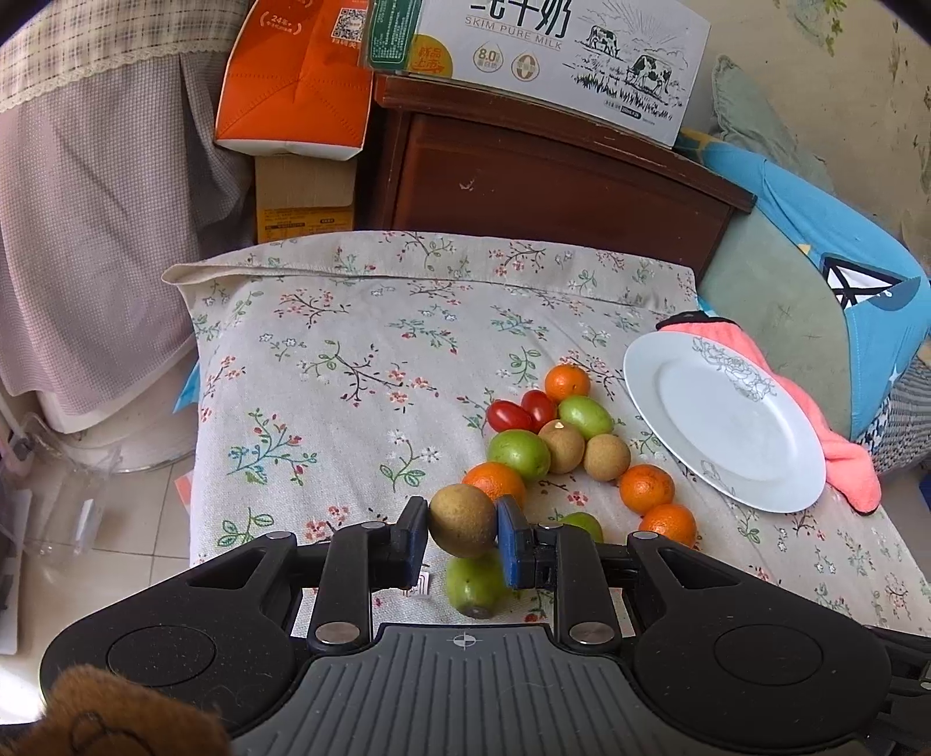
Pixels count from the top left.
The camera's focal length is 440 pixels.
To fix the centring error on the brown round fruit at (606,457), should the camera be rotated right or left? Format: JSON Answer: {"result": "right"}
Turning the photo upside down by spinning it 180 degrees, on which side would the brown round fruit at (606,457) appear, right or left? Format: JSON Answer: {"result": "left"}
